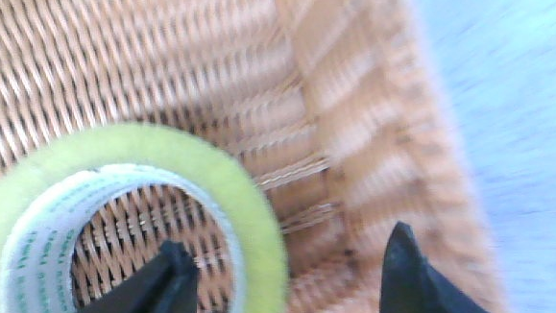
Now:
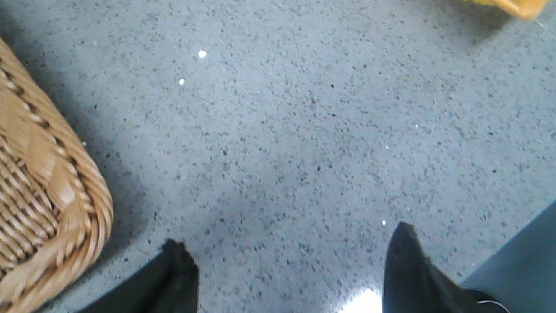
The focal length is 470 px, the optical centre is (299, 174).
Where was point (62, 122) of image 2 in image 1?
out of view
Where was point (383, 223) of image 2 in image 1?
out of view
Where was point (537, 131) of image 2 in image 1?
out of view
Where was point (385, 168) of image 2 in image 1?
out of view
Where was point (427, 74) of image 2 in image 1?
out of view
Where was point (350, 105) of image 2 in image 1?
out of view
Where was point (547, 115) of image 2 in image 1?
out of view
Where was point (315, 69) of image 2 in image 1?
out of view
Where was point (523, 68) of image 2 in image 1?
out of view
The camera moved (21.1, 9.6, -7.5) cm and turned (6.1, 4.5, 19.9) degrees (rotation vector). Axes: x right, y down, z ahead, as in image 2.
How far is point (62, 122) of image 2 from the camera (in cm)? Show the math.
Match in image 1: out of view, so can't triangulate
Estimated depth ≈ 23.9 cm
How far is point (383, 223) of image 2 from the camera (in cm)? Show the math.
Match in image 1: out of view, so can't triangulate
Estimated depth ≈ 29.9 cm
